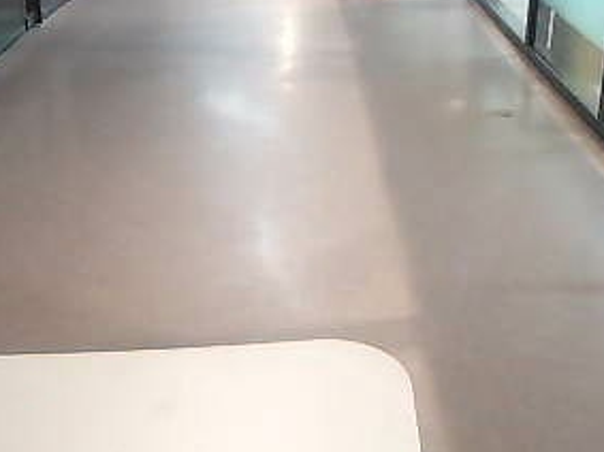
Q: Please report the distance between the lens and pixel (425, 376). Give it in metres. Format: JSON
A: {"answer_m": 1.852}
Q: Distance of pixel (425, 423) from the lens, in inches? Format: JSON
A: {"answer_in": 67.7}
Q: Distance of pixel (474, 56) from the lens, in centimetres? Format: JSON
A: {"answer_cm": 409.8}
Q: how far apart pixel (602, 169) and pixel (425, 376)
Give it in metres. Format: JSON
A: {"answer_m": 1.300}
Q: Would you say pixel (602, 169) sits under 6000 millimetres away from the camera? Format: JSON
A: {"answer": true}
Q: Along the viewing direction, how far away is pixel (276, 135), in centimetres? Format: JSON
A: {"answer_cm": 319.8}
